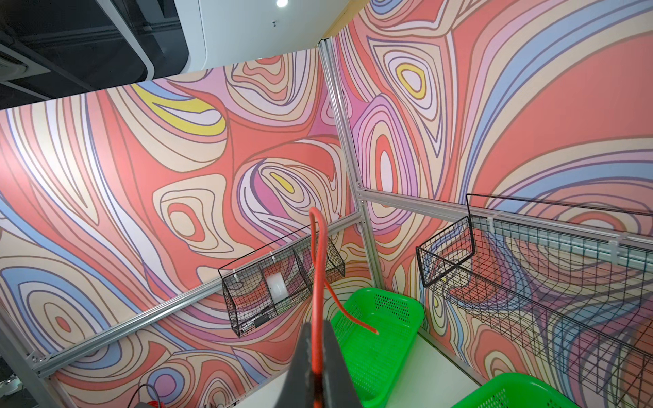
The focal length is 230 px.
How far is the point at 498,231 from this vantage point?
0.427 m

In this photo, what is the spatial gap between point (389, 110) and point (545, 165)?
361 mm

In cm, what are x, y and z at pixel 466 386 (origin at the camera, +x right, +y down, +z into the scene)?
(40.3, 45.3, 60.7)

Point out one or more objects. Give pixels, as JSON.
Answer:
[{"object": "red cable", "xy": [319, 268]}]

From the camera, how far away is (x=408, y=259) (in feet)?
2.552

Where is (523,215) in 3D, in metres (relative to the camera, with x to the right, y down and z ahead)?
(0.374, 0.019, 0.409)

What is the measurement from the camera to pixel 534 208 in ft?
1.346

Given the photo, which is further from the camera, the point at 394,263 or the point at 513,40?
the point at 394,263

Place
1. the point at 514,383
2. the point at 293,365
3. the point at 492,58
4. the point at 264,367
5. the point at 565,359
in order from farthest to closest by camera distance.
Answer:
the point at 264,367, the point at 514,383, the point at 565,359, the point at 492,58, the point at 293,365

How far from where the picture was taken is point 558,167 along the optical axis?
36.5 cm

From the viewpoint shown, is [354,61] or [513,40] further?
[354,61]

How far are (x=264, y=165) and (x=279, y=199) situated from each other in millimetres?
118

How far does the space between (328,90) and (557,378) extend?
2.924 feet

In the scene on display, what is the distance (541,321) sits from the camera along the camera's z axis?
18.18 inches

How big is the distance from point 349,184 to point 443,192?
36.2 cm

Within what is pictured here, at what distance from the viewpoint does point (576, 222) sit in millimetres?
365

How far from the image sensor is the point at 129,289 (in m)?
0.649

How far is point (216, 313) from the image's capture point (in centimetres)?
75.2
